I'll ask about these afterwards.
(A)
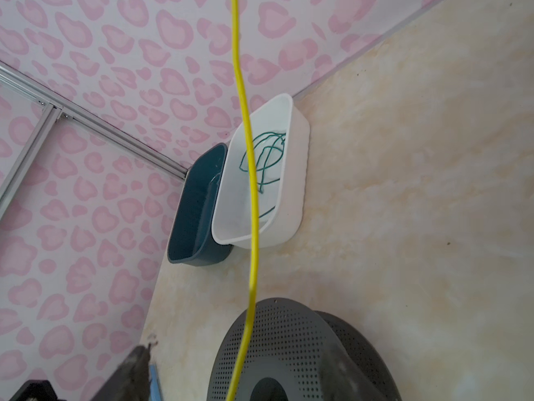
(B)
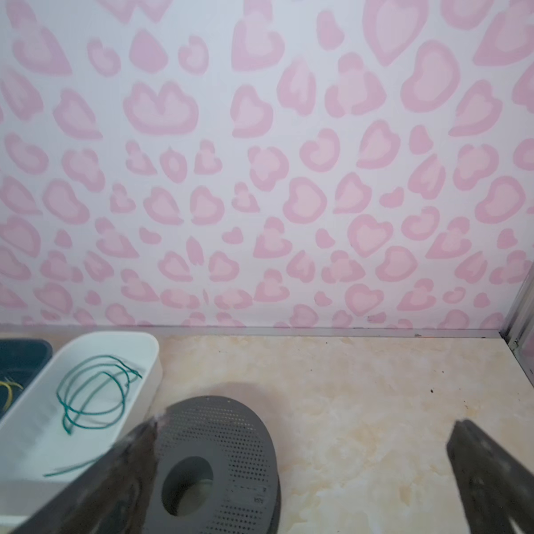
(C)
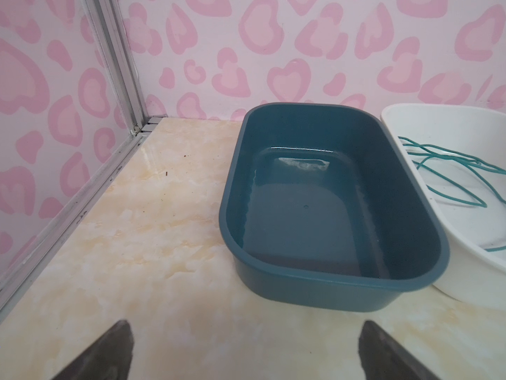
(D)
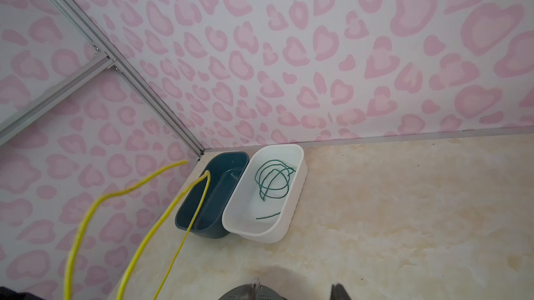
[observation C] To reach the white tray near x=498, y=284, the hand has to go right.
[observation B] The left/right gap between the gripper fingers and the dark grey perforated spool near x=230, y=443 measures 8.6 centimetres left.
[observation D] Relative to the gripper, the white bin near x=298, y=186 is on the right.
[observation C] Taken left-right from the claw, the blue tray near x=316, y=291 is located 5.3 centimetres right.
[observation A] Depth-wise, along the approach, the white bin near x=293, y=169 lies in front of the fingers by 31.5 centimetres.
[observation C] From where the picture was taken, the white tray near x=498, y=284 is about 16.1 centimetres away.
